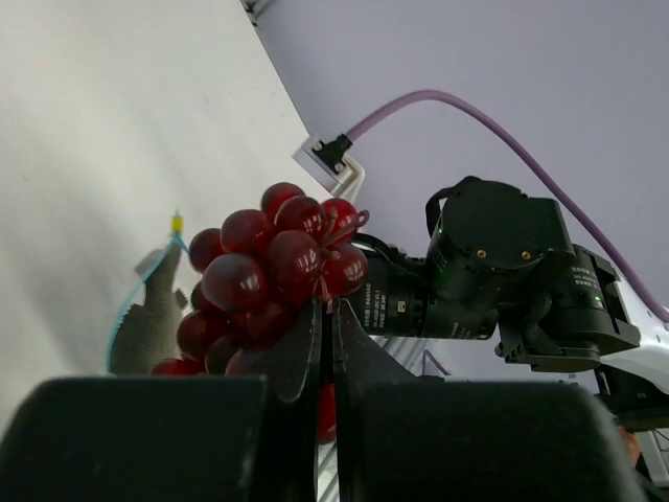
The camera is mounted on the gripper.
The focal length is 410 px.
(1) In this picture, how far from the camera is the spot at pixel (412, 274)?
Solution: Approximately 27 centimeters.
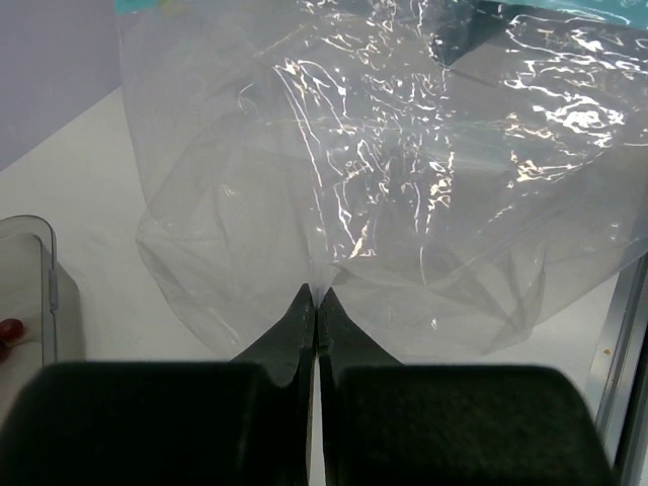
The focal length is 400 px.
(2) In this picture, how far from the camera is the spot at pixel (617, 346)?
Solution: Approximately 32 centimeters.
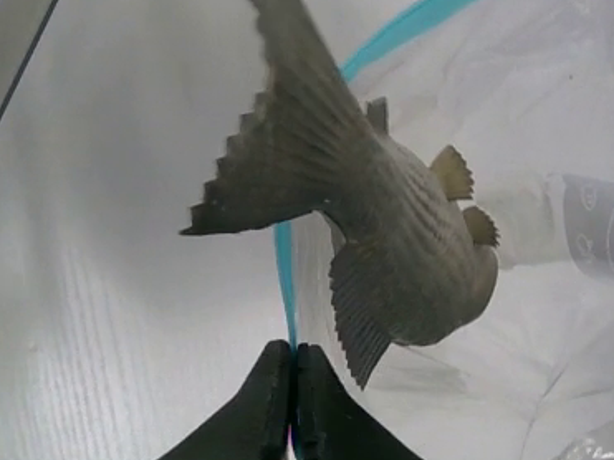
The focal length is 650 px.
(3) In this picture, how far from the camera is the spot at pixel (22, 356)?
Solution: Approximately 26 centimeters.
